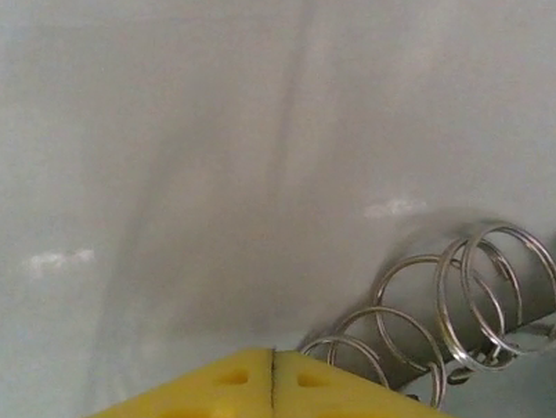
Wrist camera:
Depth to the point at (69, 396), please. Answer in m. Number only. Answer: 0.106
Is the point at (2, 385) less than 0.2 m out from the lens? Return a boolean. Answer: true
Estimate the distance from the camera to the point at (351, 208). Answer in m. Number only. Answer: 0.094
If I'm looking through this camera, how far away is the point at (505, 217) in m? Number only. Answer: 0.097
